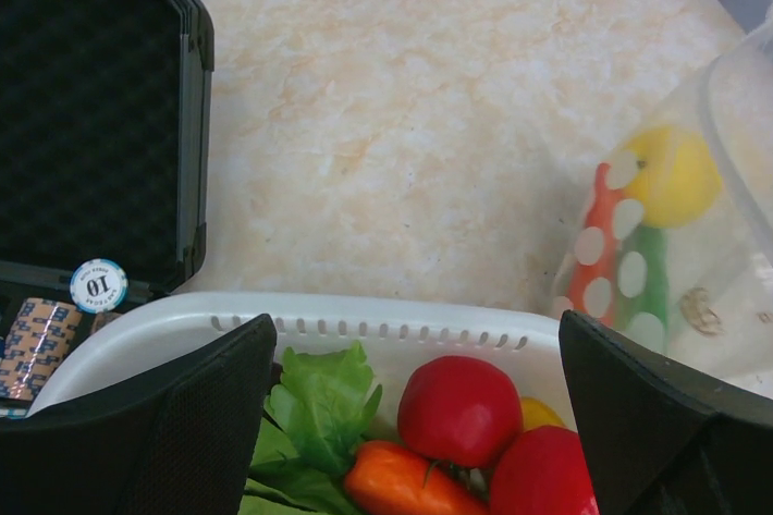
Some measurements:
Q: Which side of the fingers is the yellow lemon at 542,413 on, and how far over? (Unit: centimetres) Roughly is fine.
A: Right by 8 centimetres
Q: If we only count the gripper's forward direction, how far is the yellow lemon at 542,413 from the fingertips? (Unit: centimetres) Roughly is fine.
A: 5 centimetres
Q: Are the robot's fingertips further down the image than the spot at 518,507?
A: No
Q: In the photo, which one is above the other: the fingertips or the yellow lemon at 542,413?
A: The fingertips
